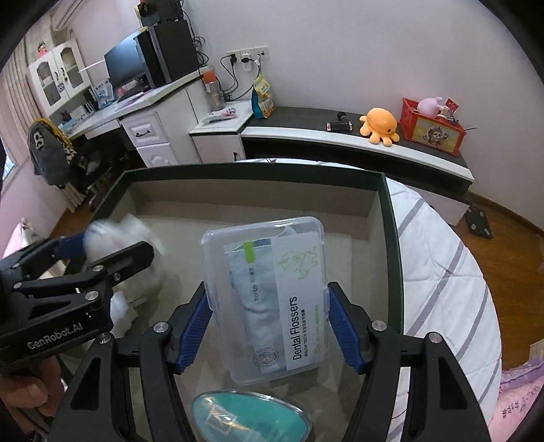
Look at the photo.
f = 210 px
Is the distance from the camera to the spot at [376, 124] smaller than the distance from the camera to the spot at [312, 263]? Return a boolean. False
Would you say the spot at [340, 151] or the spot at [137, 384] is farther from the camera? The spot at [340, 151]
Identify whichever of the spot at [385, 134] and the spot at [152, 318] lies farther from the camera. The spot at [385, 134]
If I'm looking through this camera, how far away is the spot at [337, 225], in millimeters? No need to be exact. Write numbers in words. One hundred eighty-six millimetres
